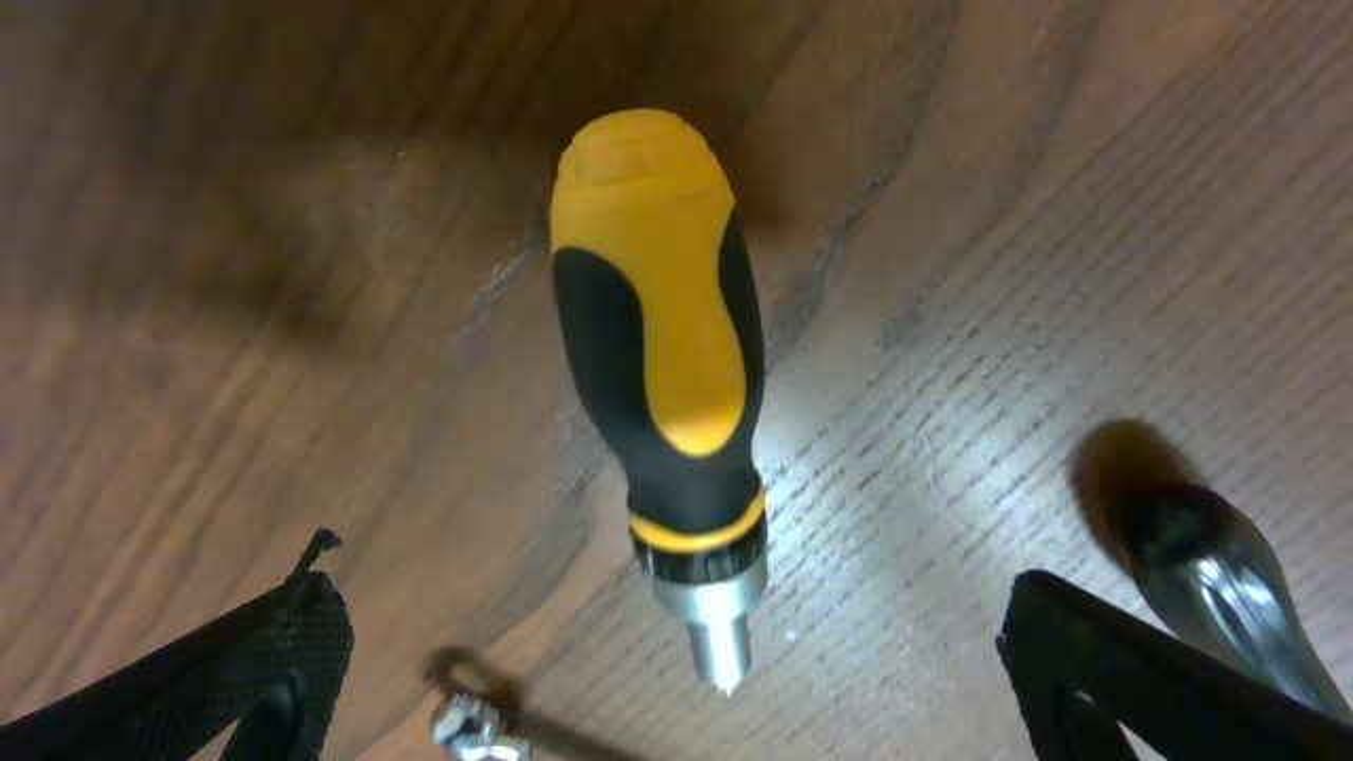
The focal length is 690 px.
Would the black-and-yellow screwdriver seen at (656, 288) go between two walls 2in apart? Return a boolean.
True

